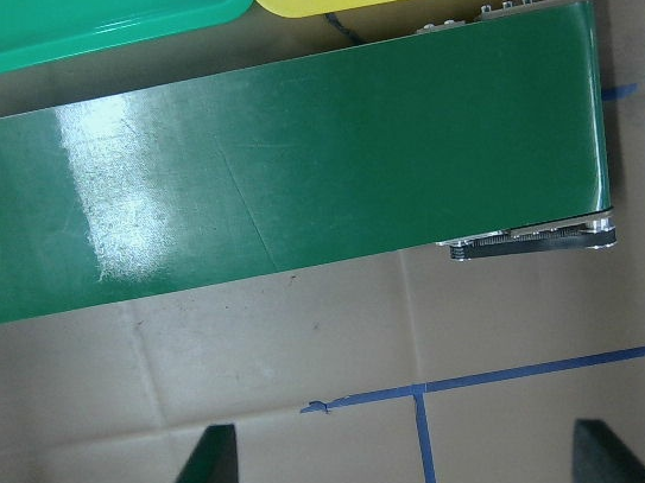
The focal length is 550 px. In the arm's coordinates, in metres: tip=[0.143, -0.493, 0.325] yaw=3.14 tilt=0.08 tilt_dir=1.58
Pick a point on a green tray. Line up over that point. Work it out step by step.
Green tray: at (51, 4)
Going straight down, the gripper lands at: (377, 252)
Gap right in the picture ≈ -0.253 m
Gap up in the picture ≈ 0.195 m
Picture right, in the arm's axes = (cos(yaw), sin(yaw)) = (cos(3.14), sin(3.14)) = (-1.000, 0.002)
Picture up, in the arm's axes = (-sin(yaw), cos(yaw)) = (-0.002, -1.000)
Move = gap right × picture right + gap up × picture up = -0.253 × (-1.000, 0.002) + 0.195 × (-0.002, -1.000) = (0.253, -0.196) m
New position = tip + move = (0.143, -0.493) + (0.253, -0.196) = (0.396, -0.689) m
Length of the move = √(0.253² + (-0.196)²) = 0.320 m
Lined up to begin with (within 0.02 m)? 0.320 ≥ 0.02, so no
